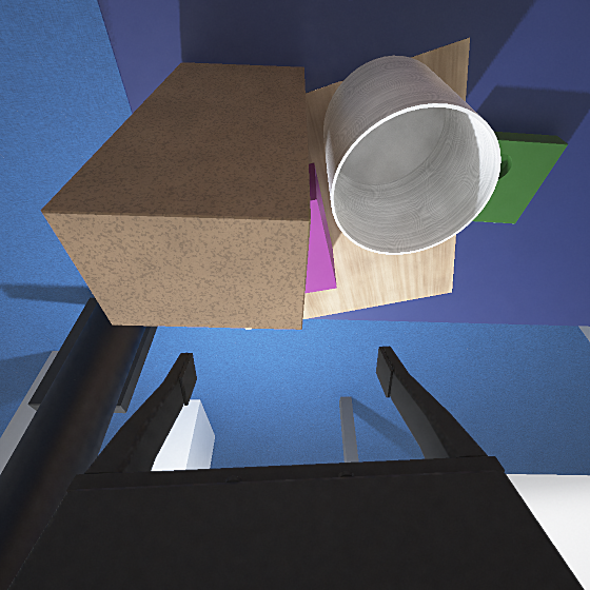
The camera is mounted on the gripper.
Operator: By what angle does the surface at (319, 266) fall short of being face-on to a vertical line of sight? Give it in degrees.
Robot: 0
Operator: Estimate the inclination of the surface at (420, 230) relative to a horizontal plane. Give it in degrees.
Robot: 90
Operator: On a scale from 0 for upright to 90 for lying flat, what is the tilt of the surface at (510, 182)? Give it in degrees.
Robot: 90
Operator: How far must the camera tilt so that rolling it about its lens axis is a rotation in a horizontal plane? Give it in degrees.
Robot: 47
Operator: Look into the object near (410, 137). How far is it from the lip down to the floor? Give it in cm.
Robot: 12.3
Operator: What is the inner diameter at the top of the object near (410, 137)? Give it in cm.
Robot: 12.1
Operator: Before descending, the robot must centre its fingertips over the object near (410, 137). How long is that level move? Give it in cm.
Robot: 9.5
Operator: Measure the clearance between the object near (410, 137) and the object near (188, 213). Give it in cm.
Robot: 2.2
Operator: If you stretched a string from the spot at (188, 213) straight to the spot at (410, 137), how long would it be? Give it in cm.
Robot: 29.3
